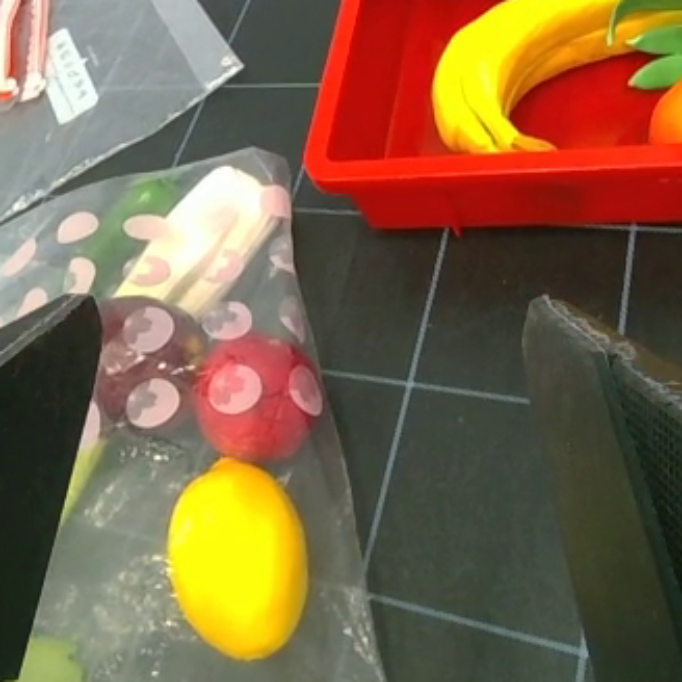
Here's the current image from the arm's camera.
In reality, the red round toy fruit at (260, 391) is 2.5 in wide.
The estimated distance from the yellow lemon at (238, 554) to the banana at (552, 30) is 12.8 in.
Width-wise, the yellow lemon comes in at 2.4 in.
